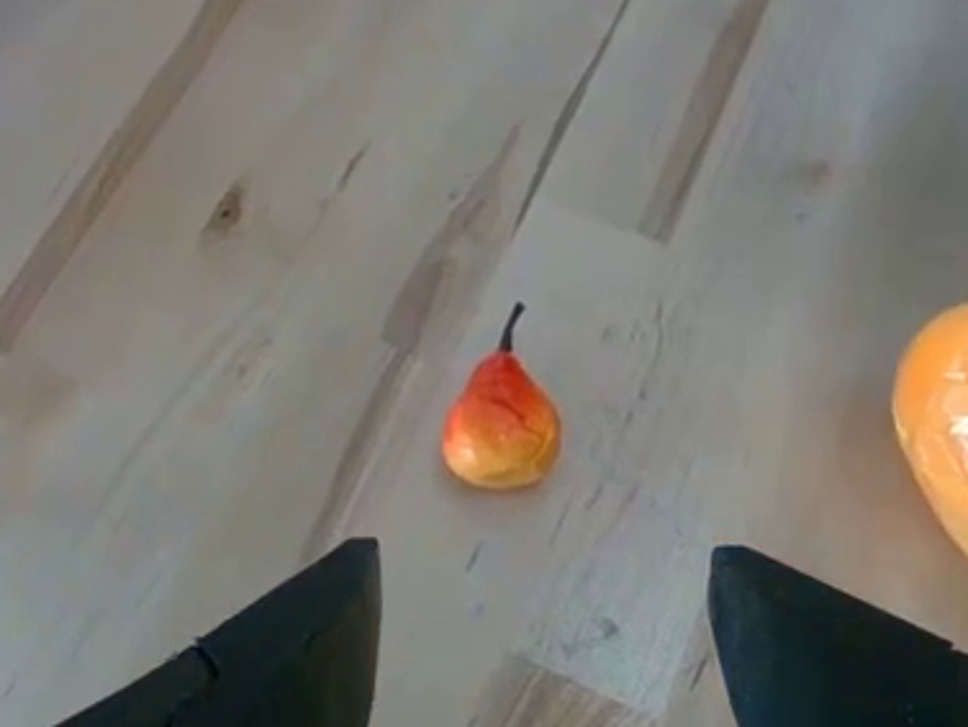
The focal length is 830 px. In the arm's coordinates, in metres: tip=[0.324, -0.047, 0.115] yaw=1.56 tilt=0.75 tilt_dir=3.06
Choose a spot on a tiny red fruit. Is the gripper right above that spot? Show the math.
Tiny red fruit: pixel (504, 425)
Where the gripper would land: (487, 674)
Error right in the picture ≈ 0.002 m
Error up in the picture ≈ 0.056 m
Picture right, in the arm's axes = (cos(yaw), sin(yaw)) = (cos(1.56), sin(1.56)) = (0.011, 1.000)
Picture up, in the arm's axes = (-sin(yaw), cos(yaw)) = (-1.000, 0.011)
Move = error right × picture right + error up × picture up = 0.002 × (0.011, 1.000) + 0.056 × (-1.000, 0.011) = (-0.056, 0.003) m
Target = tip + move = (0.324, -0.047) + (-0.056, 0.003) = (0.268, -0.044) m
Distance to move = √((-0.056)² + 0.003²) = 0.056 m
Lined up (within 0.02 m)? 0.056 ≥ 0.02, so no
